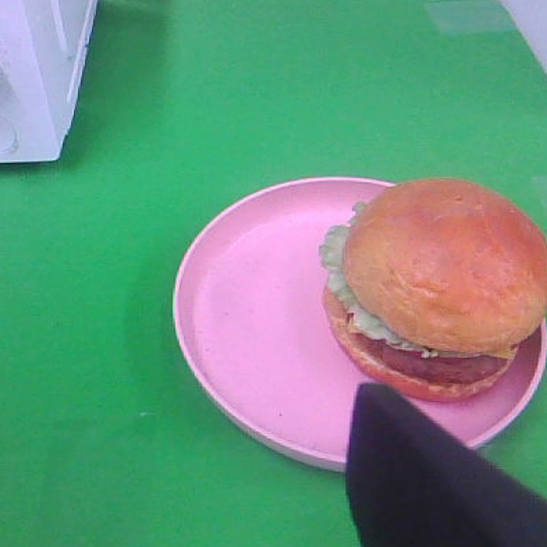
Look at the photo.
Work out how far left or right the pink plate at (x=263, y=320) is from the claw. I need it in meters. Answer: Right 0.062m.
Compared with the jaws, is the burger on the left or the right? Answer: Right.
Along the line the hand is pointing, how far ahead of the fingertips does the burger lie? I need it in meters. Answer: 0.202m.
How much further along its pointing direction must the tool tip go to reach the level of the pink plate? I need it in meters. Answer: 0.283m.
